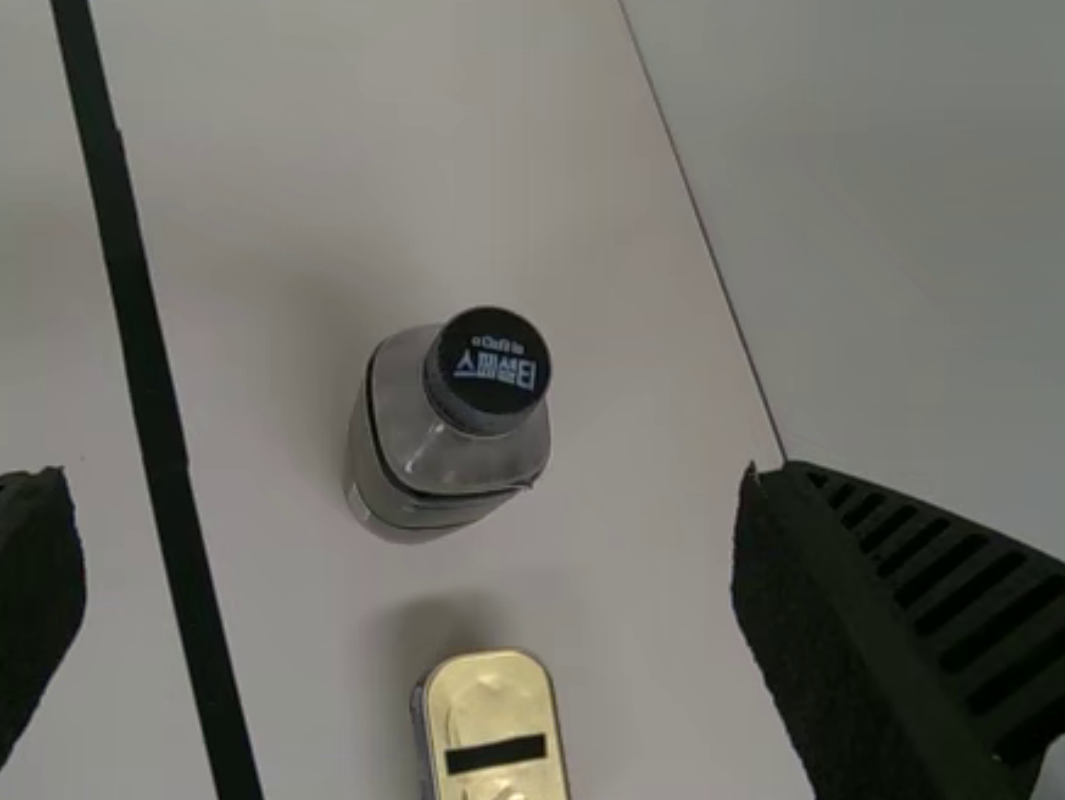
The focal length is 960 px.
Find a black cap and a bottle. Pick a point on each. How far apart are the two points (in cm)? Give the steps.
Black cap: pixel (488, 359), depth: about 31.0 cm
Bottle: pixel (452, 425), depth: about 31.7 cm
Gap across the image: about 2.4 cm
Depth gap = 31.7 - 31.0 = 0.7 cm
Straight-line distance = sqrt(gap across the image^2 + depth gap^2) = sqrt(2.4^2 + 0.7^2) = 2.5 cm
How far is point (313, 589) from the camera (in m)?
0.438
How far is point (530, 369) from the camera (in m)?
0.312
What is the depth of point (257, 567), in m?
0.435
